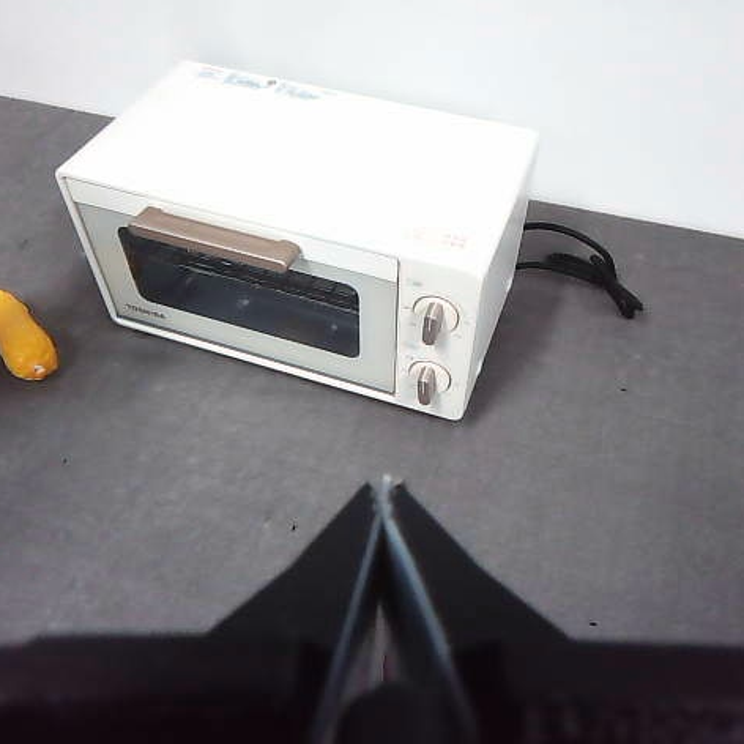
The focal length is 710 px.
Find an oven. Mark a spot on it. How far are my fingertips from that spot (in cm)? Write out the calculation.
Where the fingertips would meet: at (387, 500), depth ~ 13.4 cm
Oven: at (295, 224), depth ~ 54.0 cm
Ahead = object depth - fingertip depth = 54.0 - 13.4 = 40.6 cm
Right of the fingertips ~ -7.0 cm
Down from the fingertips ~ -13.2 cm
Total distance = sqrt(ahead**2 + right**2 + down**2) = sqrt(40.6**2 + (-7.0)**2 + (-13.2)**2) = 43.3 cm
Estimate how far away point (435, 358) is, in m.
0.591
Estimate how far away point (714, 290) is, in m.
0.819
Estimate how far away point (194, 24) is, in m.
0.882
